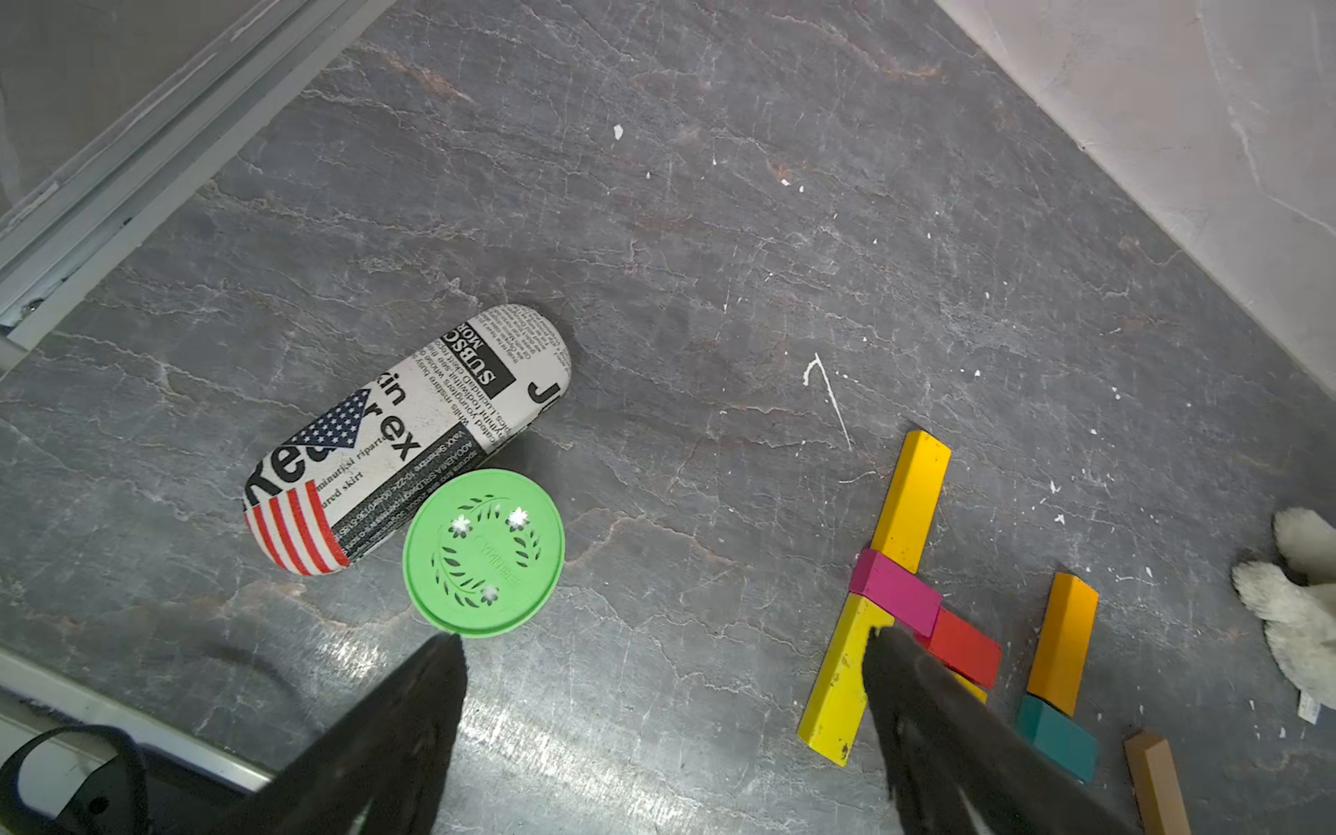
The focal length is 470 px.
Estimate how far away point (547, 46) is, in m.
0.31
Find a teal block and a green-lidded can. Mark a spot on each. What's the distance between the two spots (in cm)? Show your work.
Teal block: at (1051, 732), depth ≈ 32.5 cm
Green-lidded can: at (484, 546), depth ≈ 20.8 cm
Gap in the image plane ≈ 38.3 cm
Depth gap = 32.5 - 20.8 = 11.7 cm
Total distance = √(gap in the image plane² + depth gap²) = √(38.3² + 11.7²) = 40.0 cm
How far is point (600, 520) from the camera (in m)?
0.27
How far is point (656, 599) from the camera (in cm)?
27.6
